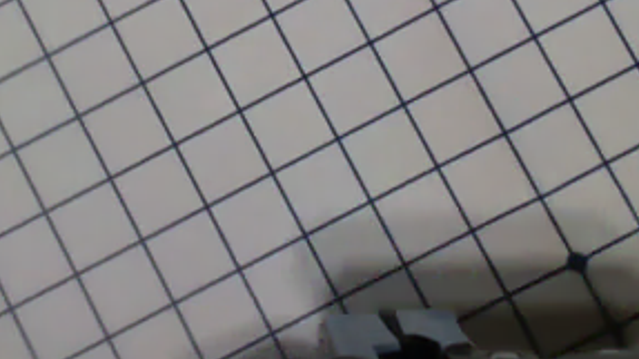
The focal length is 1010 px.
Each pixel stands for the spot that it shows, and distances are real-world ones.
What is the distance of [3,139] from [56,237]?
3.6 cm

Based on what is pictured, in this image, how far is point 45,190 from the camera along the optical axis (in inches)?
12.59

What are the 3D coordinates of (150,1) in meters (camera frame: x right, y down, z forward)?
(-0.055, -0.058, 0.322)

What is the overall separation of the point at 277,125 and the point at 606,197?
106 millimetres

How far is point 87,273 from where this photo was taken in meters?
0.321

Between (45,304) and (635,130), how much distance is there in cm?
19.5

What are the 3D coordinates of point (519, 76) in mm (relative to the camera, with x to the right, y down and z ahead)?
(63, -33, 328)

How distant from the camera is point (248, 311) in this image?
0.324m

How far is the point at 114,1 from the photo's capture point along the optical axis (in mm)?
321

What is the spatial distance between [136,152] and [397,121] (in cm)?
8.4

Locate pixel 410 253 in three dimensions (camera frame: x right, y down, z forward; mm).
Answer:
(29, 23, 326)

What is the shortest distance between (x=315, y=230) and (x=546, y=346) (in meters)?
0.080

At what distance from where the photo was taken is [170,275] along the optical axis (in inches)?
12.69

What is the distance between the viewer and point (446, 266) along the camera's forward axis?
0.327 meters

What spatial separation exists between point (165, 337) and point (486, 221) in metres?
0.108

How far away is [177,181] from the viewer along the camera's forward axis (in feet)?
1.057

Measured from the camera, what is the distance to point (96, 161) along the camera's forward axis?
321 mm

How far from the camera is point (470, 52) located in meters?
0.327
